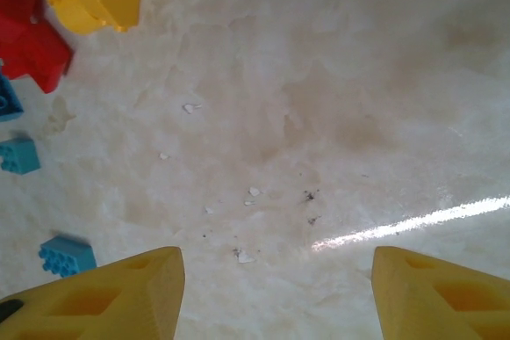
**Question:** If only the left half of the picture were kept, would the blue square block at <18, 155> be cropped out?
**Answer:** No

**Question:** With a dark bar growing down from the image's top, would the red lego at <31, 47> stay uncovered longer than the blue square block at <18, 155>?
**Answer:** No

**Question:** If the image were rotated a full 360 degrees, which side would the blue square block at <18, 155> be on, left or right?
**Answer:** Left

